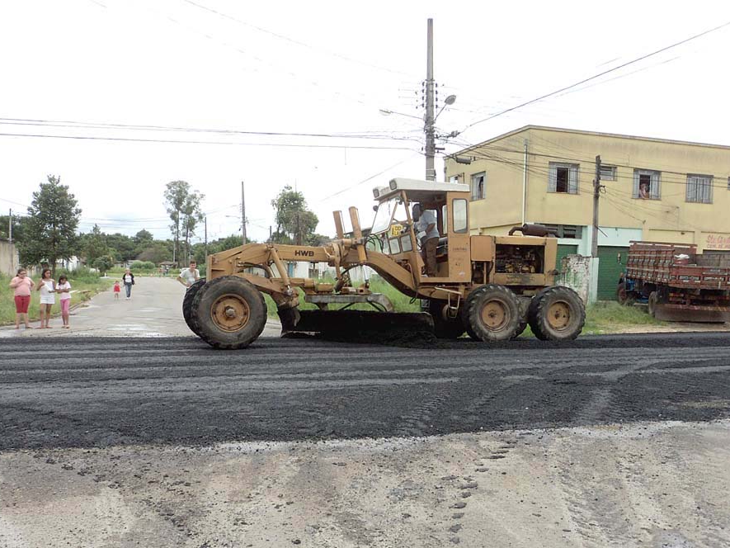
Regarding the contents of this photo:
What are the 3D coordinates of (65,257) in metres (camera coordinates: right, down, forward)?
(-18.09, -1.02, 32.80)

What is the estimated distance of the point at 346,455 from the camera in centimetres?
391

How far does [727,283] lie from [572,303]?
24.3 feet

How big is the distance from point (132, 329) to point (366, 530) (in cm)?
1082

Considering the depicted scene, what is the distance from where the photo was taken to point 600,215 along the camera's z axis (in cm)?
2263

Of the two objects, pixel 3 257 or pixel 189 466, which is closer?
pixel 189 466

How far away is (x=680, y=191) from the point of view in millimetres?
23912

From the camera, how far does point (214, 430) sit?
13.9 ft

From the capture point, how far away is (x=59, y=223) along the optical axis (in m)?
32.6

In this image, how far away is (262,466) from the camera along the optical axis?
12.0 ft

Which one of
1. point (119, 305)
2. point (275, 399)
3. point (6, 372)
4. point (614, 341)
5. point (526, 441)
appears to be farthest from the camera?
point (119, 305)

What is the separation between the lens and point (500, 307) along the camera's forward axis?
31.3ft

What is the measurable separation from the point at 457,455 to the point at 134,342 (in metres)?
6.73

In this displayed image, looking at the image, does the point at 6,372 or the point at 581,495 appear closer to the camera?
the point at 581,495

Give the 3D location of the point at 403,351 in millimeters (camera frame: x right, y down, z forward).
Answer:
(588, 1189, 8436)

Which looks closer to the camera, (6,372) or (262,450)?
(262,450)

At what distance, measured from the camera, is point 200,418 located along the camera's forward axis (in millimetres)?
4519

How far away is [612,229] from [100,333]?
19.6 metres

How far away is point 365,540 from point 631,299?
59.3 ft

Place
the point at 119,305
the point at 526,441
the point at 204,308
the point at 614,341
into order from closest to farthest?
the point at 526,441 → the point at 204,308 → the point at 614,341 → the point at 119,305

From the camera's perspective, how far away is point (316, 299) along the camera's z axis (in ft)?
29.5

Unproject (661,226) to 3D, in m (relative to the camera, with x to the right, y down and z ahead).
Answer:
(12.53, -2.01, 23.79)

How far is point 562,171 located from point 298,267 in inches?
459
